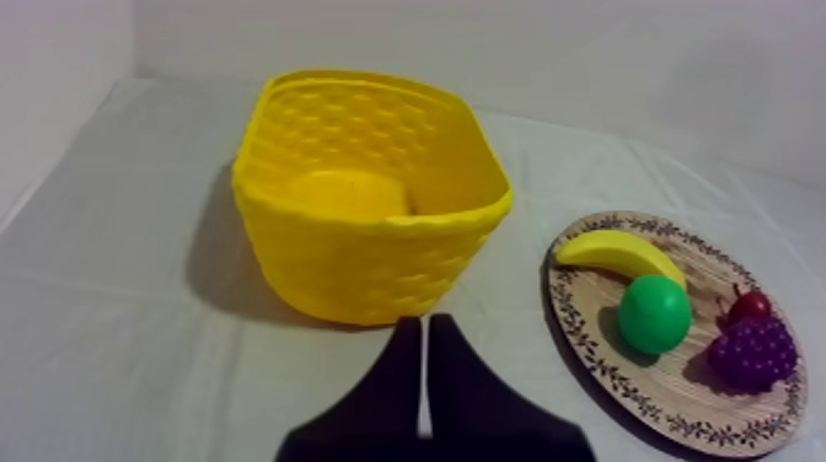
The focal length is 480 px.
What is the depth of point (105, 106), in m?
0.537
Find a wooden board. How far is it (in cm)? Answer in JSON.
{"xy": [727, 423], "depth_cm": 31.3}
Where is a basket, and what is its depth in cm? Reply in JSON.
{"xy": [374, 194], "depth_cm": 48.0}
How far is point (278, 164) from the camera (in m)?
0.440
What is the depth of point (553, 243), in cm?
47.1
